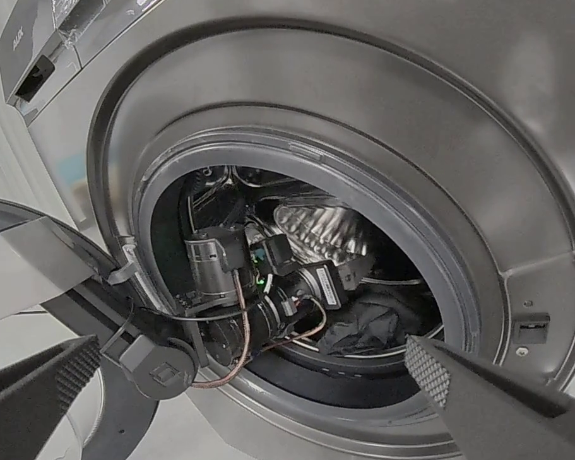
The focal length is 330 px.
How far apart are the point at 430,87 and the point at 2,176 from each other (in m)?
2.54

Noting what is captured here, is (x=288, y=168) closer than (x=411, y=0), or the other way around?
(x=411, y=0)

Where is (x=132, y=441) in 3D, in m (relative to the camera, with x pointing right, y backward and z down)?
(-0.207, -0.398, 0.310)

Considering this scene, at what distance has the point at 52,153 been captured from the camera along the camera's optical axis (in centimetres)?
32.5

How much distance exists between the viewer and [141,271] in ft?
1.23

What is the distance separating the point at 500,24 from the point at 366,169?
97mm

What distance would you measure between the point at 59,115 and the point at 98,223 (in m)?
0.14

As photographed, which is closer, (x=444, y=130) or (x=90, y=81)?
(x=444, y=130)

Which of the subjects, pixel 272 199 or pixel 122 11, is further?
pixel 272 199

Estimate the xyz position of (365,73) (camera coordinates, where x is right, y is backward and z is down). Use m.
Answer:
(0.039, -0.142, -0.072)

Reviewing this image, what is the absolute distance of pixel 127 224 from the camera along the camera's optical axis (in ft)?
1.12

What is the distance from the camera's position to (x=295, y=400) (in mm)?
370

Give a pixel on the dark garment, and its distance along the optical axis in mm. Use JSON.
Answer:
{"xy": [382, 321], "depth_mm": 423}

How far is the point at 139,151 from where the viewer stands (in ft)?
0.85

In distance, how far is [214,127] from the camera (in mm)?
208

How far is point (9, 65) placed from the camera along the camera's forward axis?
26.6 centimetres

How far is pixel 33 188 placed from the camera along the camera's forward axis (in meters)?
1.48

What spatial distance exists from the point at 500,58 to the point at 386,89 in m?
0.05
